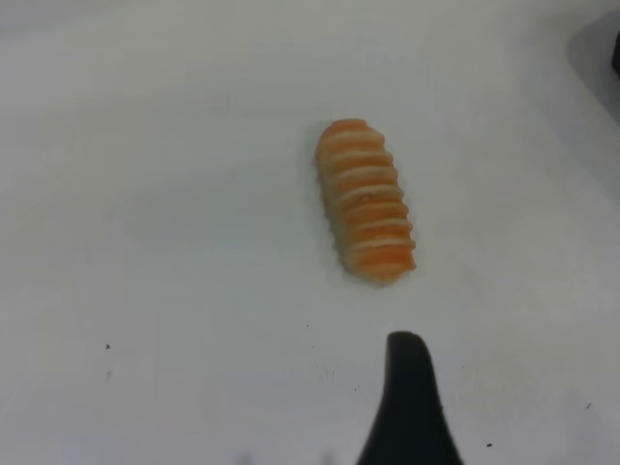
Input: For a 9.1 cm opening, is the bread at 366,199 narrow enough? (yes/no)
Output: Yes.
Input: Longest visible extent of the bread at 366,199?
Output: 14.8 cm.
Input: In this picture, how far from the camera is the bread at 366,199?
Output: 47.0 cm.
